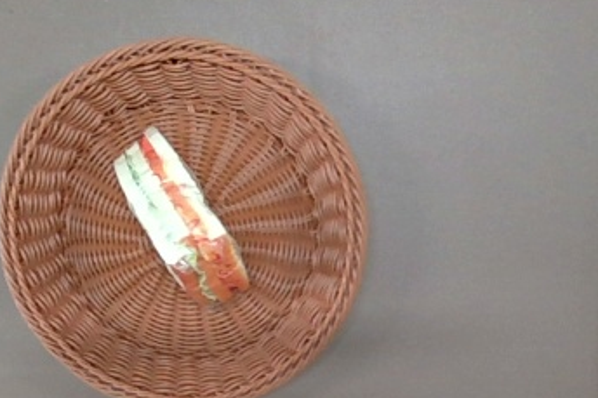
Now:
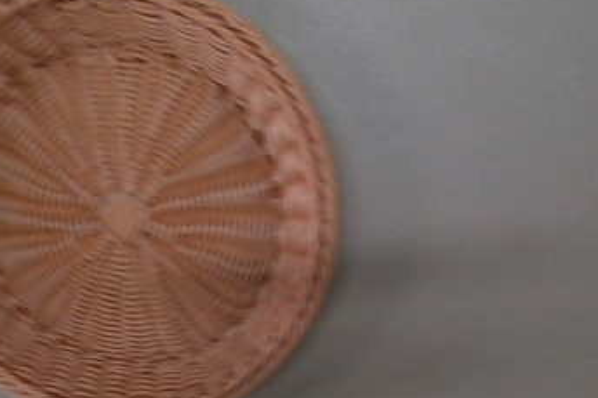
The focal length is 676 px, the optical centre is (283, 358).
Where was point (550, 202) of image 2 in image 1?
[523, 248]
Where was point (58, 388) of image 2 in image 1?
[119, 373]
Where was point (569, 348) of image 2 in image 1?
[533, 364]
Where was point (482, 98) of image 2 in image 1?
[476, 165]
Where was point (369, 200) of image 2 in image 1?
[385, 237]
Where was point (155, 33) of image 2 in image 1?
[231, 93]
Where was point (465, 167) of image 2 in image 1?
[460, 216]
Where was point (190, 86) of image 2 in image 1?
[252, 135]
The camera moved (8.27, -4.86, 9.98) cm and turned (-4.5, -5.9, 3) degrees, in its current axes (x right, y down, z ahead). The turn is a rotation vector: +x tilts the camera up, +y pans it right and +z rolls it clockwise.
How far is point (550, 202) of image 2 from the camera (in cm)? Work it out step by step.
In image 1: (523, 248)
Lens distortion: small
Without the rotation = (523, 248) rotated by (4.5, 5.9, -3) degrees = (602, 171)
Disparity in x = 602 - 550 = 52 px
Pixels from centre = 602 - 283 = 319 px
Depth = (focal length × move right - pixels from centre × move ahead) / disparity = (676 × 8.27 - 319 × 9.98) / 52 = (5590.52 - 3183.62) / 52 = 2406.9 / 52 = 46.3 cm
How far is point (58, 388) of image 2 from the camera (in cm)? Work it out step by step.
In image 1: (119, 373)
Lens distortion: small
Without the rotation = (119, 373) rotated by (4.5, 5.9, -3) degrees = (191, 327)
Disparity in x = 191 - 58 = 133 px
Pixels from centre = 191 - 283 = -92 px
Depth = (focal length × move right - pixels from centre × move ahead) / disparity = (676 × 8.27 - (-92) × 9.98) / 133 = (5590.52 - (-918.16)) / 133 = 6508.68 / 133 = 48.9 cm
